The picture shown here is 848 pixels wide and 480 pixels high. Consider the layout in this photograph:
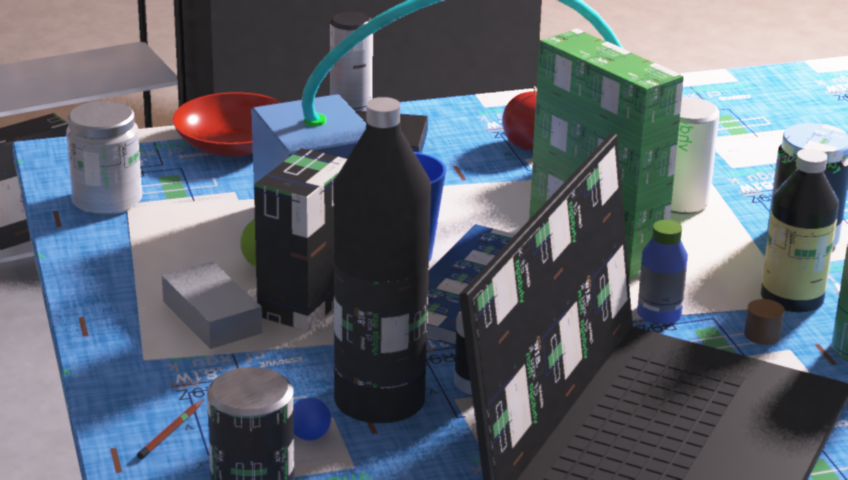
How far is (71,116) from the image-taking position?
2.016 m

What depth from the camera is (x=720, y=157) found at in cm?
221.7

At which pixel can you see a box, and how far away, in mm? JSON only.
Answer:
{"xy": [296, 239], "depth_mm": 1792}

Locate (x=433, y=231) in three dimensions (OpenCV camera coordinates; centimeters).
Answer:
(1.0, -0.9, 194.9)

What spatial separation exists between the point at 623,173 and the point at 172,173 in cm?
56.7

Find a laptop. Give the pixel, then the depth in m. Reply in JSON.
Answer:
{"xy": [613, 374], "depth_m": 1.762}

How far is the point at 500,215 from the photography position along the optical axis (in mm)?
2069

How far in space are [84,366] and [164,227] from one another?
290mm

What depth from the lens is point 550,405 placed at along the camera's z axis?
166.1 centimetres

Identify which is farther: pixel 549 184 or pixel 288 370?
pixel 549 184

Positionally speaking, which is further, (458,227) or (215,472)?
(458,227)

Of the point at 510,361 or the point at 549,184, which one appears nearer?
the point at 510,361

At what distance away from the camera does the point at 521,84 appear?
3332 millimetres

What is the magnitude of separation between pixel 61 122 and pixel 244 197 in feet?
4.673

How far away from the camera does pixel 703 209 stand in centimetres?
209.3

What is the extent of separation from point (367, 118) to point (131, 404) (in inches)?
14.72

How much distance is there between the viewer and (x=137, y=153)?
2.041 meters

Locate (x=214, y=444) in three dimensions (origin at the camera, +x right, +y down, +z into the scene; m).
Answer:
(-0.181, 0.177, 1.554)

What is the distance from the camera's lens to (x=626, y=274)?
5.948ft
